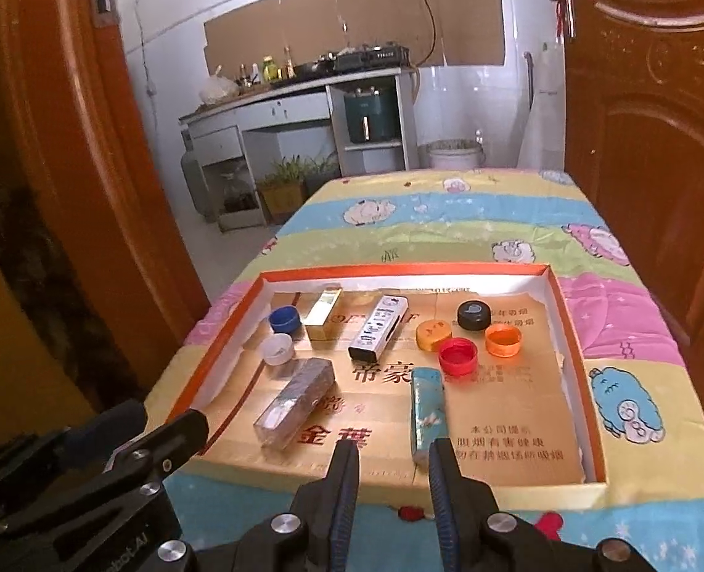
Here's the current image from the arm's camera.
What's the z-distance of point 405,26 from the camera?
~68.9 in
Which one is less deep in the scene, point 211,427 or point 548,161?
point 211,427
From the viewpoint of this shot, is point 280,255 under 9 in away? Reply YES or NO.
NO
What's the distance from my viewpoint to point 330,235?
~21.3 in
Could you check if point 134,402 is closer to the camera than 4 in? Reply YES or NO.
NO
